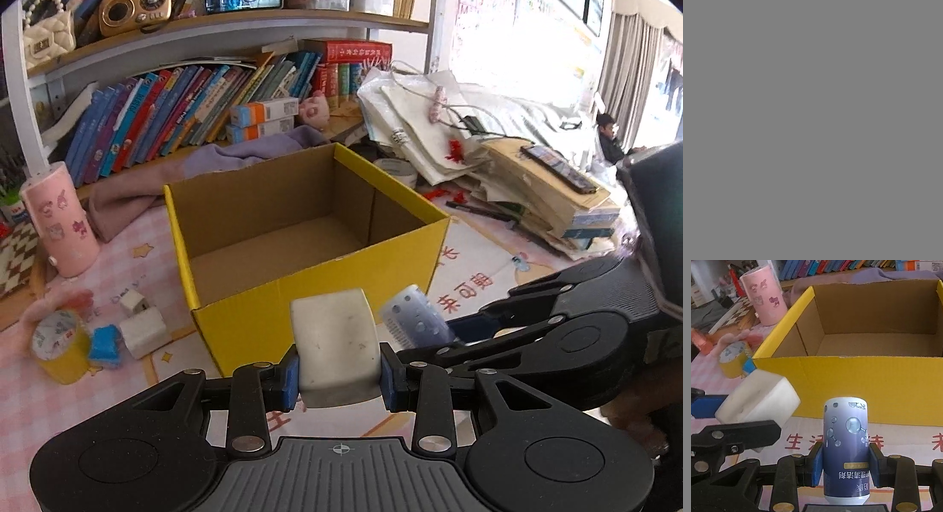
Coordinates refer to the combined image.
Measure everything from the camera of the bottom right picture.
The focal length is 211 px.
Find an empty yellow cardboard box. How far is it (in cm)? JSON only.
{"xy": [879, 389], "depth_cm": 22.4}
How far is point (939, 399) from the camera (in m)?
0.221
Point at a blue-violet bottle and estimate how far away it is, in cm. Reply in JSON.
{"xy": [845, 448], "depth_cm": 12.3}
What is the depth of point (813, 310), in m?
0.360
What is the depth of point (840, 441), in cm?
12.5
